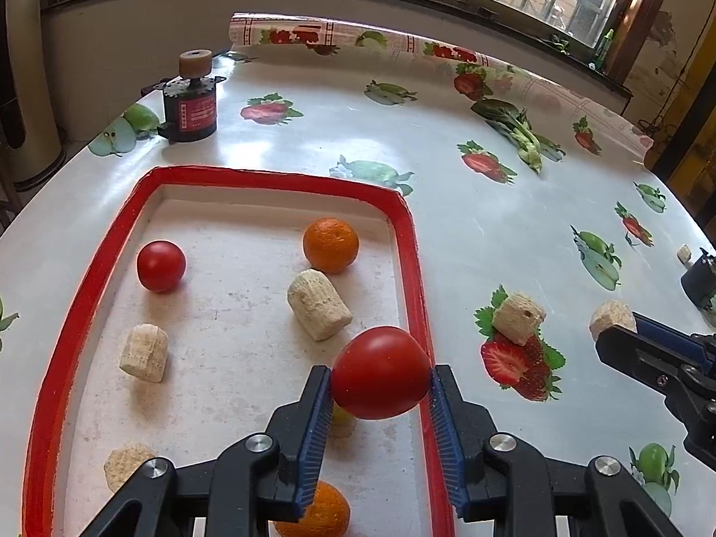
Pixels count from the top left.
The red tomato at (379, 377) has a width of 3 centimetres.
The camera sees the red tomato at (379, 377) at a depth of 11 centimetres.
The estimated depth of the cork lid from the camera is 25 centimetres.
